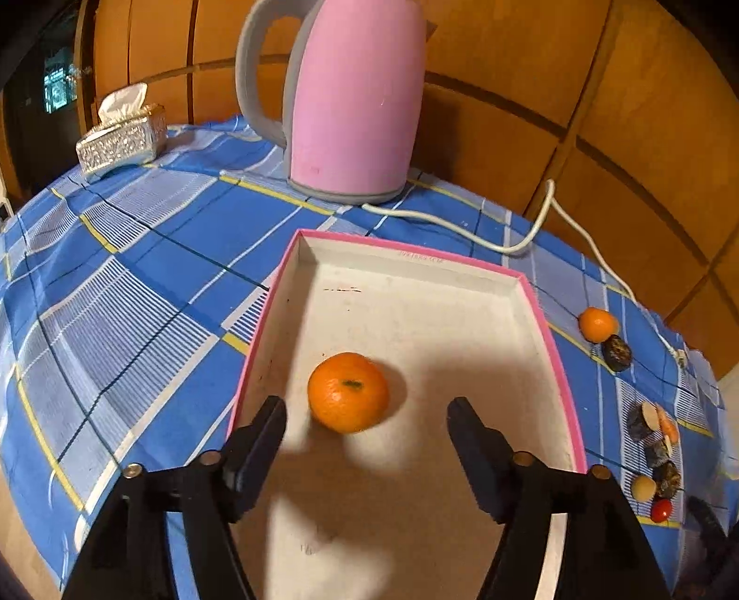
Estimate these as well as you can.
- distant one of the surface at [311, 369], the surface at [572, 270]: surface at [572, 270]
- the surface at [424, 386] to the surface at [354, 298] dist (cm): 7.9
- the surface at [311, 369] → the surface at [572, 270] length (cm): 35.8
